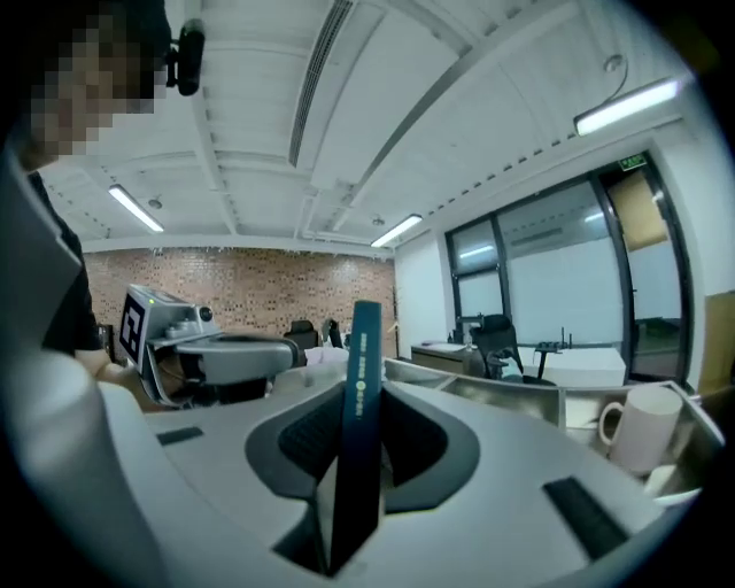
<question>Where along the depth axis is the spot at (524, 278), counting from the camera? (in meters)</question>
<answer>2.044 m</answer>
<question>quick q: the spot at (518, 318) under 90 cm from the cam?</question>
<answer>No</answer>
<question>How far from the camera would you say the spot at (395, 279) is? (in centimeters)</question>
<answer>443.7 cm</answer>
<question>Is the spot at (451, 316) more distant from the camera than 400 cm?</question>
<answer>No</answer>
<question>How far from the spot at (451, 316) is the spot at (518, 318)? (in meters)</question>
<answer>1.162 m</answer>
